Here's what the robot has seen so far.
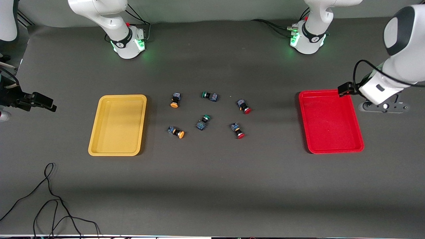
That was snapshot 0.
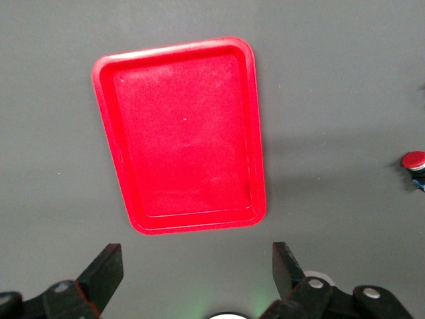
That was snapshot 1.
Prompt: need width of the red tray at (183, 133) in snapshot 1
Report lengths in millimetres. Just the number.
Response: 267

